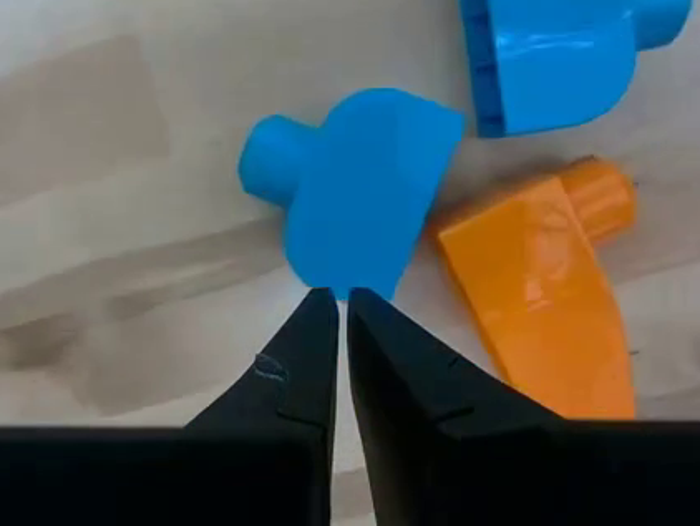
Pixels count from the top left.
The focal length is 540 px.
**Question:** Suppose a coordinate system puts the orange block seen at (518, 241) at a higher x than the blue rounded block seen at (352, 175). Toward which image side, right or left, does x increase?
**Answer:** Right

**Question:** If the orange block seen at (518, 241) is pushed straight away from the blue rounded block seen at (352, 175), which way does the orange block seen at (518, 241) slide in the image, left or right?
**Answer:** Right

